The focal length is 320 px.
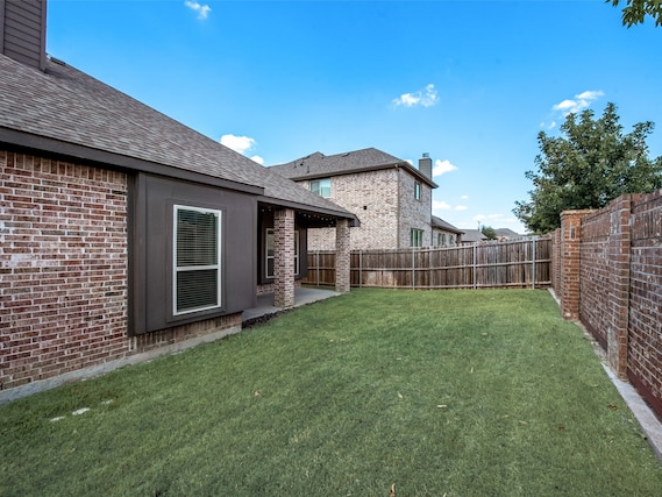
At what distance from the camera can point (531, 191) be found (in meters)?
16.6

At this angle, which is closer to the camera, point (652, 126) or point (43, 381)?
point (43, 381)

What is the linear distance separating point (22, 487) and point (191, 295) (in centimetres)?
340

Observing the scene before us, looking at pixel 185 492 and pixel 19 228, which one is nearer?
pixel 185 492

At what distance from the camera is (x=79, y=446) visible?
279 centimetres

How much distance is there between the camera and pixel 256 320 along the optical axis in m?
7.67

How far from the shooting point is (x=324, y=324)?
22.9 ft

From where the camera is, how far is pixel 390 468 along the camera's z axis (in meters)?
2.29

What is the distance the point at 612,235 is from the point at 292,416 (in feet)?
14.1

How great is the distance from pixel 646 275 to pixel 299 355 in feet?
14.0

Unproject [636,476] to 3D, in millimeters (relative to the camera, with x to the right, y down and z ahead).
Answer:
(2030, 1507, 2004)

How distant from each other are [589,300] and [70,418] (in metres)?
7.30

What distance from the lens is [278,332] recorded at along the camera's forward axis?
645 centimetres

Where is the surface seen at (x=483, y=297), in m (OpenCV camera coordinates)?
(4.68, 1.49, 9.48)

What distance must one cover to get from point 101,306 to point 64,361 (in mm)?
753

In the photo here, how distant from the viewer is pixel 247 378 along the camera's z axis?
414 cm

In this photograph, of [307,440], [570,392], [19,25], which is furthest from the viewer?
[19,25]

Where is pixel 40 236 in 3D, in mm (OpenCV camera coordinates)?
(-3517, -143, 4075)

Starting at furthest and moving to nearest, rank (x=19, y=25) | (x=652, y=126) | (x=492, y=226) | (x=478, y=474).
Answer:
(x=492, y=226) > (x=652, y=126) > (x=19, y=25) > (x=478, y=474)

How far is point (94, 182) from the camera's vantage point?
15.1ft

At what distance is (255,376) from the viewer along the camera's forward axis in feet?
13.8

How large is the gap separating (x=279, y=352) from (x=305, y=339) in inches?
30.3

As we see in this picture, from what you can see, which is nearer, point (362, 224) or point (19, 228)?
point (19, 228)
